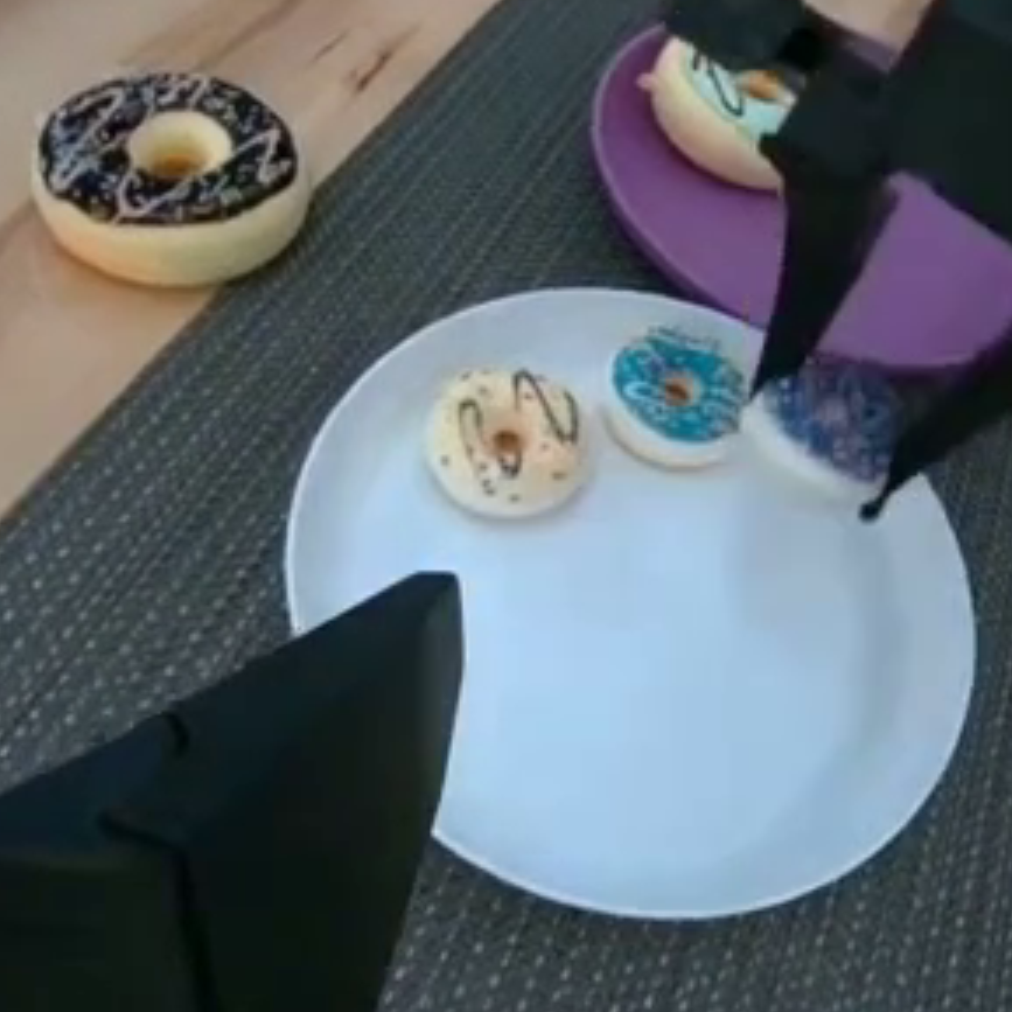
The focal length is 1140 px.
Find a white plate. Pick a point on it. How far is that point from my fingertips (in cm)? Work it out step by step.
Where the fingertips would meet: pixel (778, 630), depth: about 11.0 cm
White plate: pixel (716, 632), depth: about 33.2 cm
Forward = object depth - fingertip depth = 33.2 - 11.0 = 22.2 cm
Right of the fingertips: about 0.2 cm
Down from the fingertips: about 3.9 cm
Total distance = sqrt(forward^2 + right^2 + down^2) = sqrt(22.2^2 + 0.2^2 + 3.9^2) = 22.5 cm
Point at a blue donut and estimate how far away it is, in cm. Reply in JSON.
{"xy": [677, 379], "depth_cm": 36.4}
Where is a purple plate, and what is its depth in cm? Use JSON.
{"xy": [950, 285], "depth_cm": 44.8}
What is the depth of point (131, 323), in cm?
34.7
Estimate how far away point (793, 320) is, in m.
0.290
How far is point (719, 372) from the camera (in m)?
0.372
